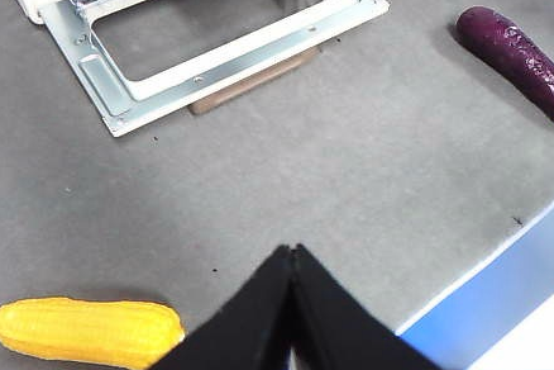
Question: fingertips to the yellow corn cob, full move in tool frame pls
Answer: 11.8 centimetres left; 18.7 centimetres down; 22.1 centimetres forward

